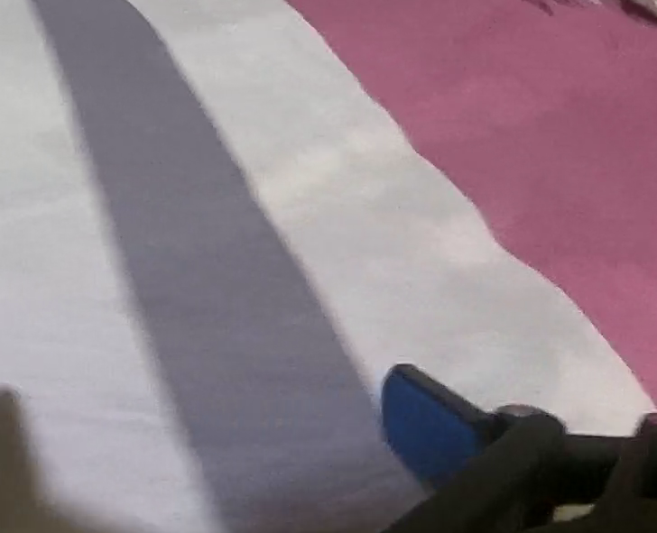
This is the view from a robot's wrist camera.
**What distance separates point (343, 42) from the camera?
A) 116 millimeters
B) 286 millimeters
C) 182 millimeters**
B

**What's the depth to point (290, 223)?
A) 310 millimeters
B) 132 millimeters
C) 86 millimeters
D) 202 millimeters**
D

**Where along the depth axis is point (190, 117), counting from the camera?
A) 237 millimeters
B) 108 millimeters**
A

**How far does the camera sit from point (29, 164)?
A) 213 millimeters
B) 46 millimeters
C) 461 millimeters
D) 99 millimeters**
A

**What's the camera's distance to point (27, 526)?
A) 129 millimeters
B) 69 millimeters**
A

**How far away from the viewer does point (187, 398) sit?
A) 157 millimeters
B) 334 millimeters**
A

**How far would I have to move to get from point (597, 114) to point (190, 117) in a straight line?
A) 338 millimeters
B) 172 millimeters
C) 1311 millimeters
D) 666 millimeters**
B

**Less than 200 millimeters between the lens and point (597, 114)?
A) No
B) Yes**
A

